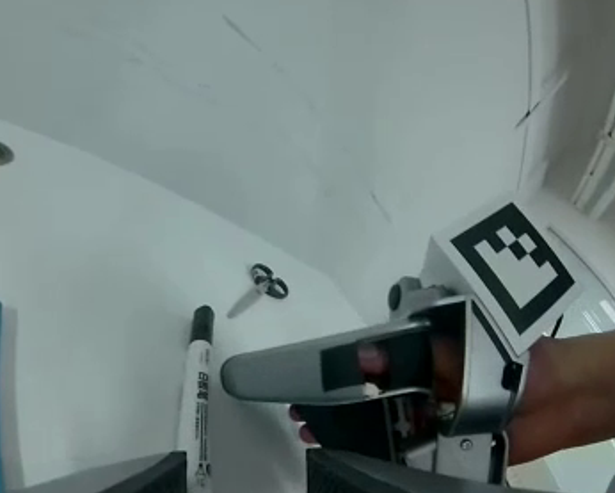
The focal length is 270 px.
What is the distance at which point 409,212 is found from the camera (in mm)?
1302

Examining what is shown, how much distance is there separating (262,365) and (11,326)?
12.9 cm

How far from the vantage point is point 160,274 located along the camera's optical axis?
0.678 feet

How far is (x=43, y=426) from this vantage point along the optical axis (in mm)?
57

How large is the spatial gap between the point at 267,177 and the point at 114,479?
744mm

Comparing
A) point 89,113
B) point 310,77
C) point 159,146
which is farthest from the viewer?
point 310,77

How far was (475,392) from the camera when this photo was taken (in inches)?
3.52

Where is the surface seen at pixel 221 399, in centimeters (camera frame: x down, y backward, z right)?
(9.6, -14.5, -5.3)

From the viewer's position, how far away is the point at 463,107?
103.8cm

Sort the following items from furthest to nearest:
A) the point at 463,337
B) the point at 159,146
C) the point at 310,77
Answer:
the point at 310,77
the point at 159,146
the point at 463,337

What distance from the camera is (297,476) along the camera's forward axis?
136 millimetres

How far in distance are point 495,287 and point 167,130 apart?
60.8 cm

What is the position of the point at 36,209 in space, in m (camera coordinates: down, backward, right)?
(-0.044, -0.148, -0.201)

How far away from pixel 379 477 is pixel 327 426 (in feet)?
0.286

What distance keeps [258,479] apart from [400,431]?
88 millimetres

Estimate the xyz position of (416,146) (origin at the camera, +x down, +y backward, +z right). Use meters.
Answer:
(-0.381, -1.031, 0.412)

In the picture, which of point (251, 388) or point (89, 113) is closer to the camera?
point (251, 388)

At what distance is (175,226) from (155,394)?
0.235 metres

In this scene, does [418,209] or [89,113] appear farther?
[418,209]

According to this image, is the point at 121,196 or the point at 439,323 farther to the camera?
the point at 121,196

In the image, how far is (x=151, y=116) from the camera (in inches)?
19.01

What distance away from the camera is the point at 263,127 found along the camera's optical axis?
653mm

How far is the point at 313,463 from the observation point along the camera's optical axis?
8.0 cm
